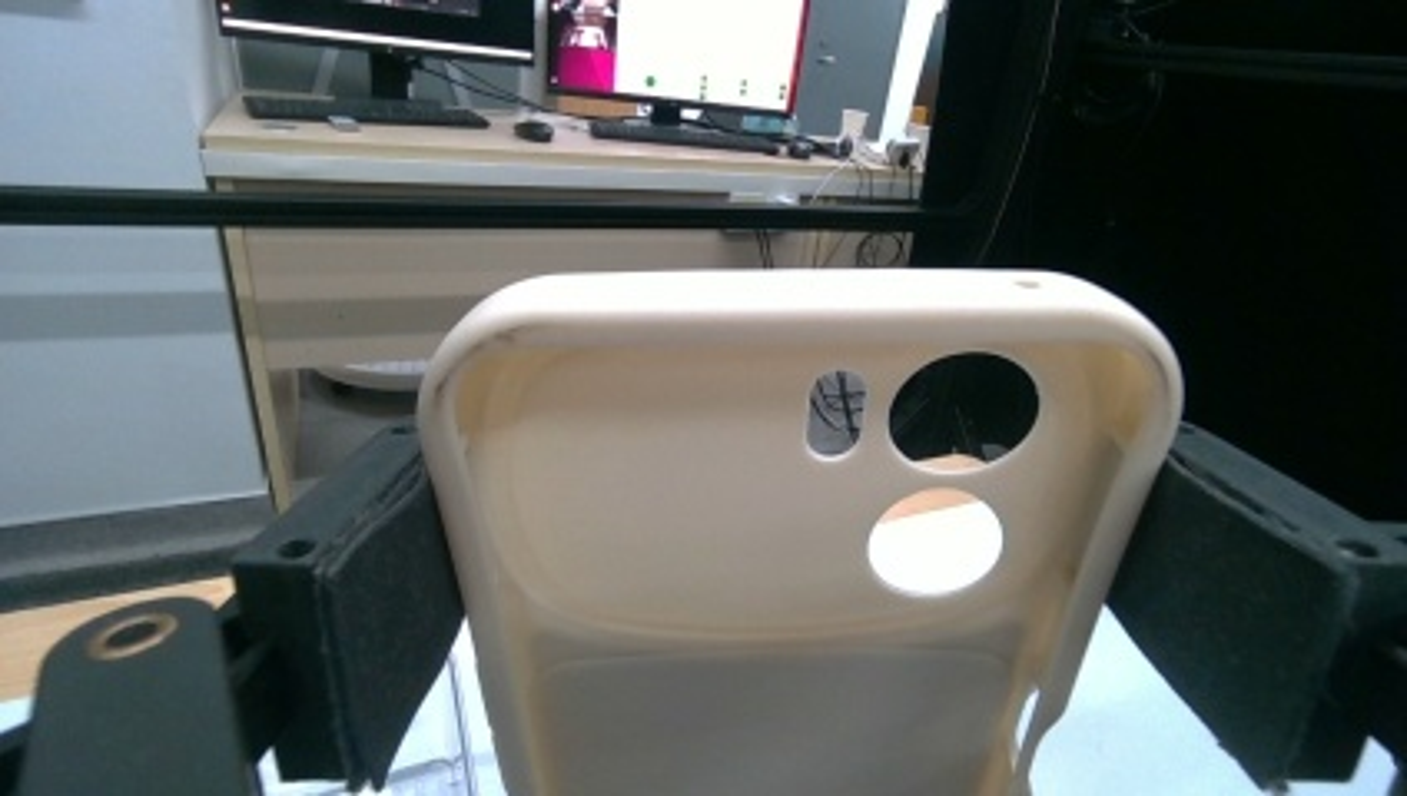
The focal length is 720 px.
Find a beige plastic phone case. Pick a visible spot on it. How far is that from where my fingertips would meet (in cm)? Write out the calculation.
Where the fingertips would meet: pixel (771, 438), depth ≈ 11.2 cm
Beige plastic phone case: pixel (715, 661), depth ≈ 9.0 cm
Ahead = object depth − fingertip depth = 9.0 − 11.2 = -2.2 cm
Right of the fingertips ≈ -0.9 cm
Down from the fingertips ≈ 2.7 cm
Total distance = √(ahead² + right² + down²) = √((-2.2)² + (-0.9)² + 2.7²) = 3.6 cm
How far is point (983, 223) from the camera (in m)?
1.445
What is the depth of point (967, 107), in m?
1.373
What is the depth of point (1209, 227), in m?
1.274
